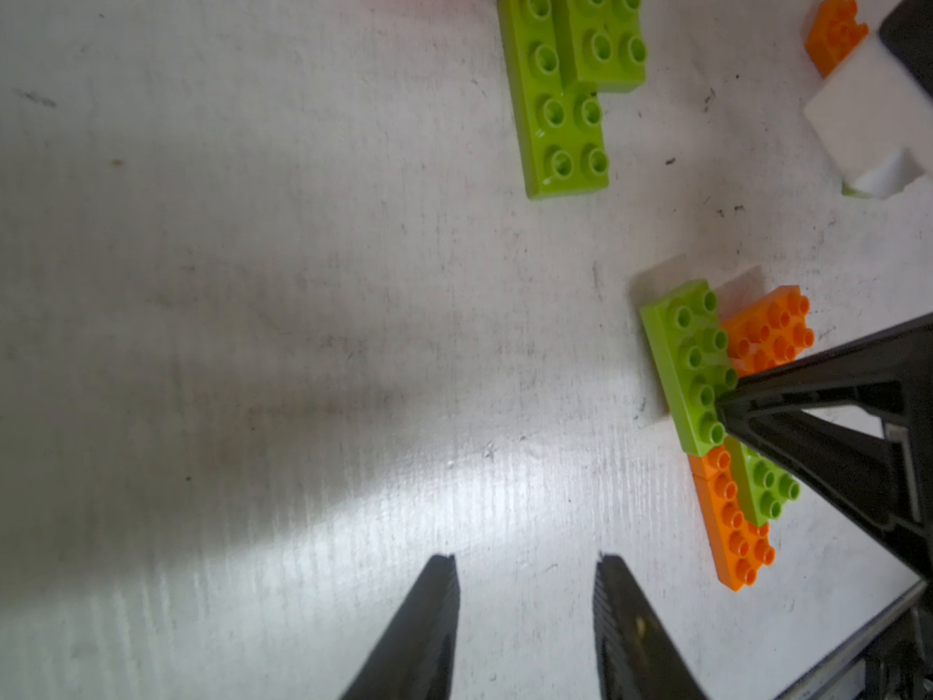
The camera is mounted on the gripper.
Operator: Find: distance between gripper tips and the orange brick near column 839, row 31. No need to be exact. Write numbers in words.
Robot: Two hundred ninety-four millimetres.
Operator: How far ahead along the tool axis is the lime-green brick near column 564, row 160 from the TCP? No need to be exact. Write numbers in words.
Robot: Ninety-eight millimetres.
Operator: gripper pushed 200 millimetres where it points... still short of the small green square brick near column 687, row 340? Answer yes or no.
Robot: No.
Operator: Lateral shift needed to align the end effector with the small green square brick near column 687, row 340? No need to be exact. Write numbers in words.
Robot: Right by sixty-six millimetres.
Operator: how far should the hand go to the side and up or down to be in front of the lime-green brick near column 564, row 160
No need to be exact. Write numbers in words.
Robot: Right by fourteen millimetres, up by seventy-three millimetres.
